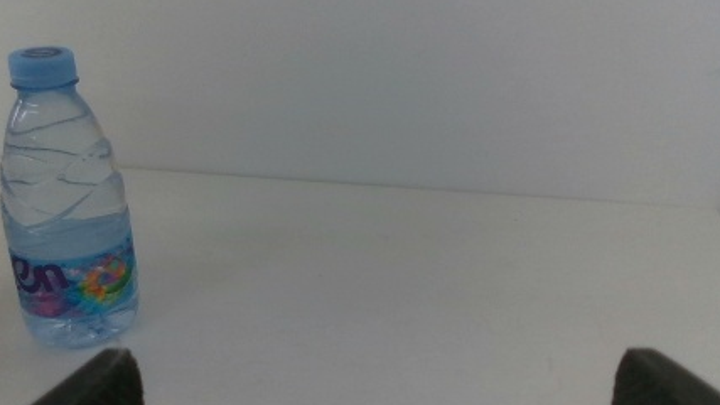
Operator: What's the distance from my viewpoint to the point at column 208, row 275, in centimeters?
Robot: about 51.3 centimeters
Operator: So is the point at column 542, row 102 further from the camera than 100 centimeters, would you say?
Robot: no
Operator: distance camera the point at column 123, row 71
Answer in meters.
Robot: about 0.640 meters
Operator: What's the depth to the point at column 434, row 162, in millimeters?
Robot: about 648 millimeters
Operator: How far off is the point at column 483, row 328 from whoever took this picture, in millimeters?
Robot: about 471 millimeters
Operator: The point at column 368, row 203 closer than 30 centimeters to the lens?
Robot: no
